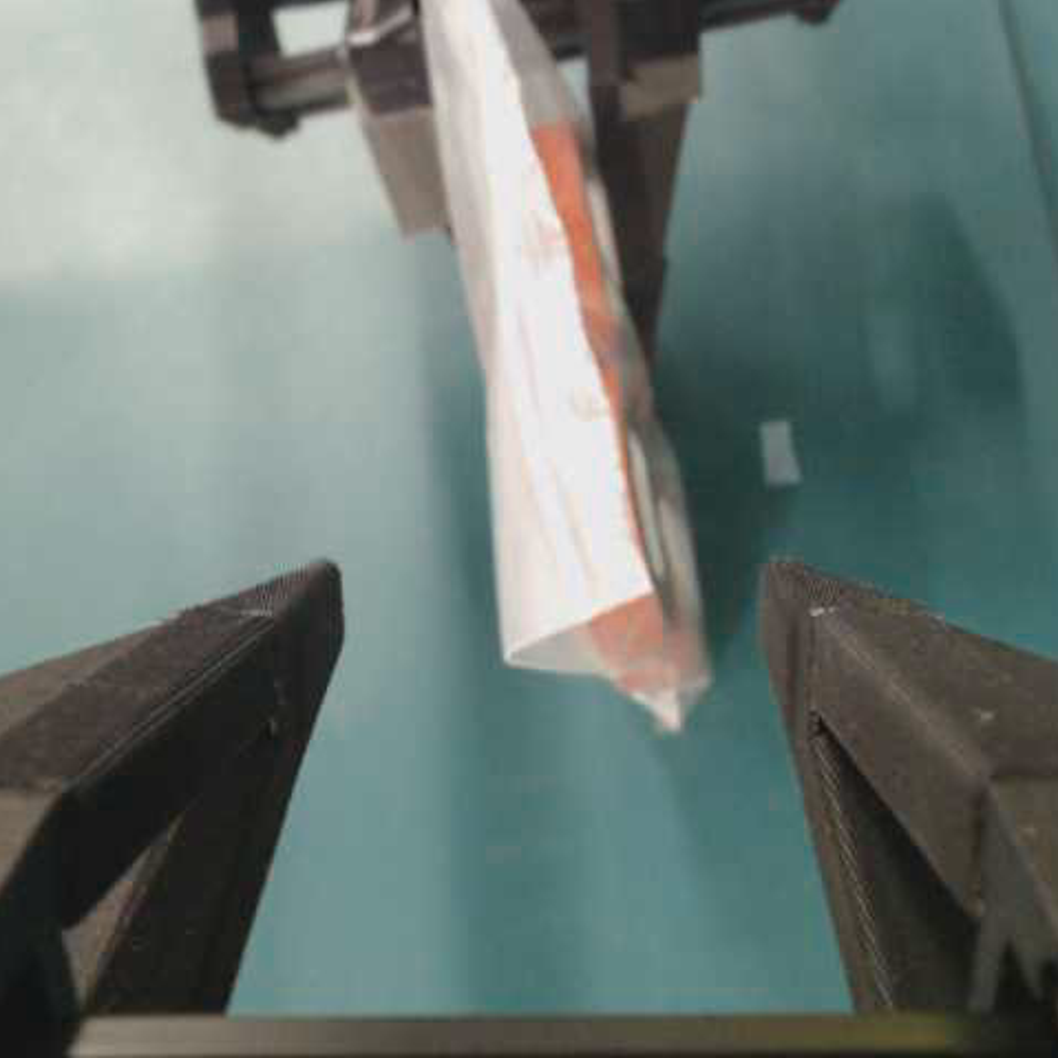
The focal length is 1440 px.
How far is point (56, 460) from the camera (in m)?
0.43
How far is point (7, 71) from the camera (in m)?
0.47
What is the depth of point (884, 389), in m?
0.39
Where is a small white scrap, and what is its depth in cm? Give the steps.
Position in the image: (778, 456)
Endpoints: (776, 420), (783, 489)
Size in pixels = sqrt((783 - 776)^2 + (489 - 420)^2) = 69 px
Real size ≈ 1.9 cm
Distance from the camera = focal length * real size / size in pixels = 1440 * 1.9 / 69 = 39.7 cm
